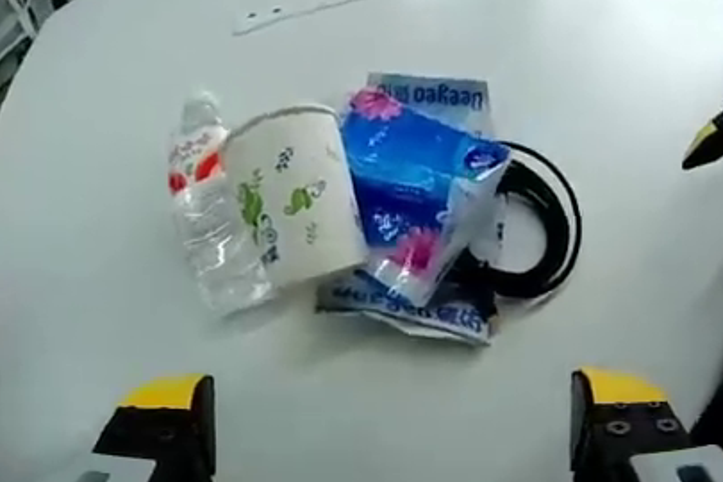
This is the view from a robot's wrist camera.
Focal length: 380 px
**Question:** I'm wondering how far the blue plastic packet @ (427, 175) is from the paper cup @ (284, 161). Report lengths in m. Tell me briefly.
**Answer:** 0.070 m or so.

